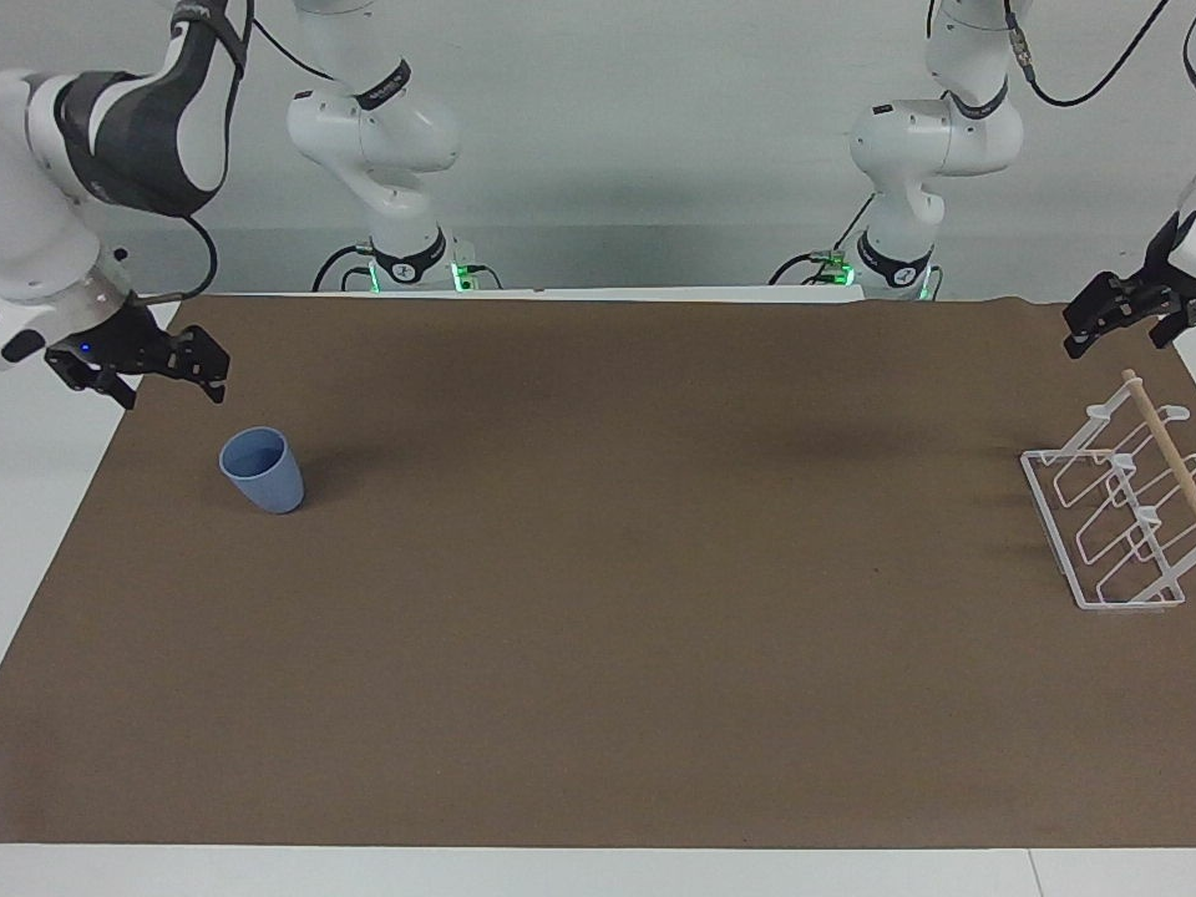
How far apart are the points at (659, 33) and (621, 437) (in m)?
0.91
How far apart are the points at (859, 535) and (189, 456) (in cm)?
90.8
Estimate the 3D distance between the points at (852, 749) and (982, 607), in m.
0.25
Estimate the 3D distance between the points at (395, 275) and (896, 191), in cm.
82.1
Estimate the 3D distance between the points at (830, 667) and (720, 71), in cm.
123.1
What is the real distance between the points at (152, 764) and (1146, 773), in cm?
107.3
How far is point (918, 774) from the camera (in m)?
0.83
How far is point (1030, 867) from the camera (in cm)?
77.4
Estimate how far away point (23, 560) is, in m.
0.96
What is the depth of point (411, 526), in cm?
99.4
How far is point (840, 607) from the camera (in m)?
0.94
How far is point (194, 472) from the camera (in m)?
1.03
